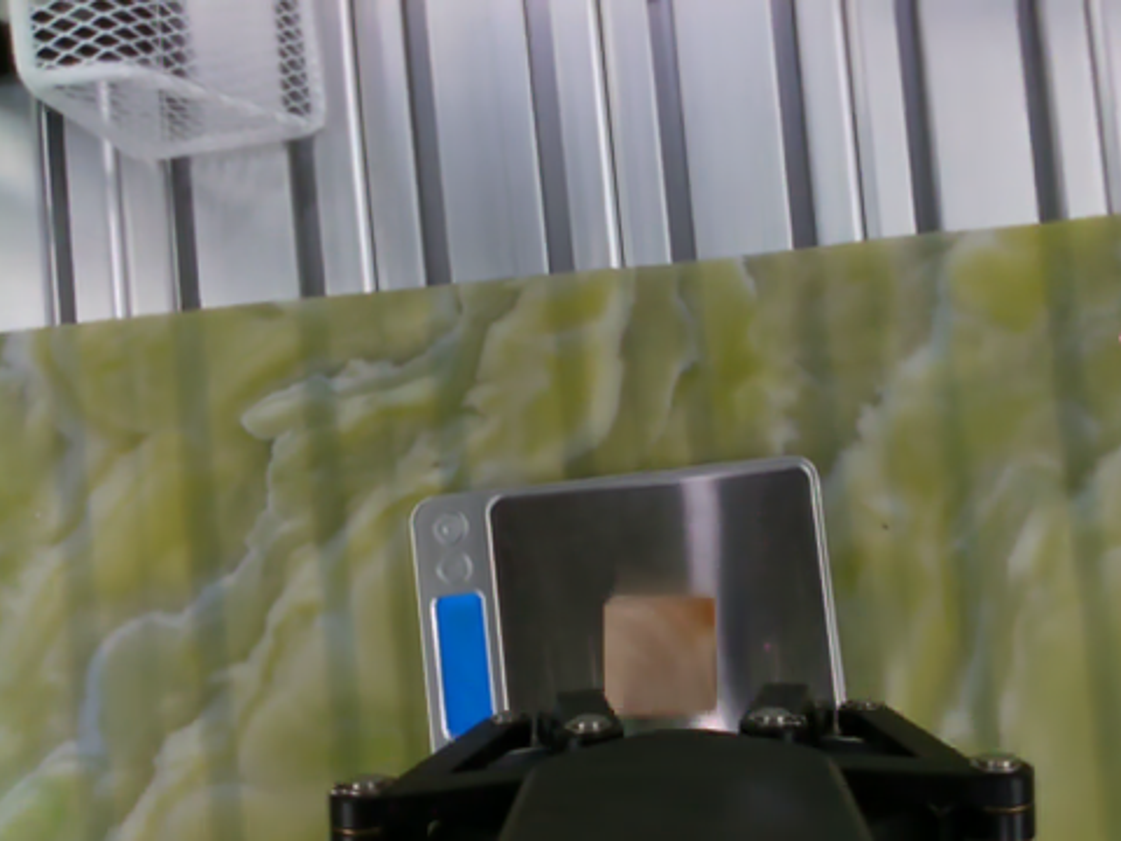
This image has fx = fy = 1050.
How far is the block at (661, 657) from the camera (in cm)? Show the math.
True size ≈ 3.1 cm
Endpoints: (603, 657), (715, 657)
Apparent size = 715 − 603 = 112 px
Depth = focal length × true size / apparent size = 1050 × 3.1 / 112 = 29.1 cm
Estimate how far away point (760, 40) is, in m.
0.346
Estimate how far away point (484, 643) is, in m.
0.323
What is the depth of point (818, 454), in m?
0.339
